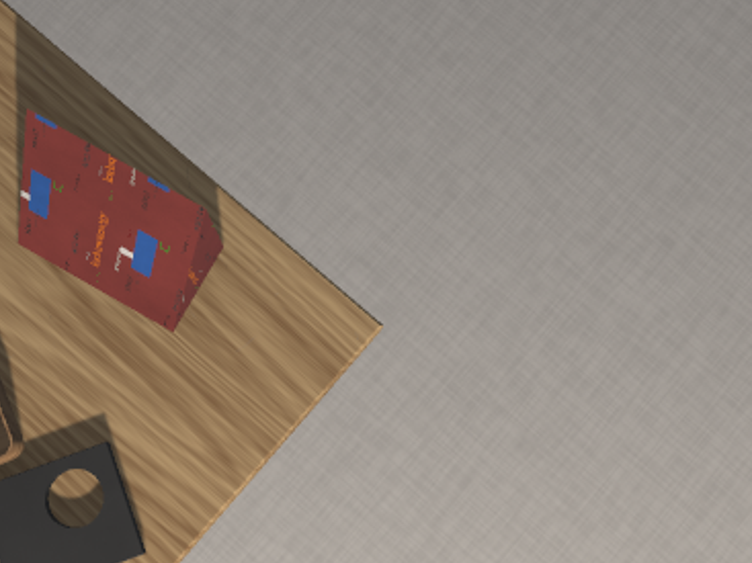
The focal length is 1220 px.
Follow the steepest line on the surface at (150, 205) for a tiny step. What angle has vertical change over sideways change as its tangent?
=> 60 deg.
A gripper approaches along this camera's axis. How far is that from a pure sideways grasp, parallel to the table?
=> 81 deg.
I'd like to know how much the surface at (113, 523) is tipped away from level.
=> 0 deg.
